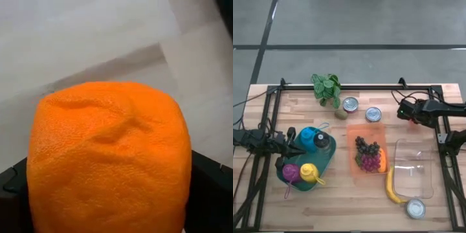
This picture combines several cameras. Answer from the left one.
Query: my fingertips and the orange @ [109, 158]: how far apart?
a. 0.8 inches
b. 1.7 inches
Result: b
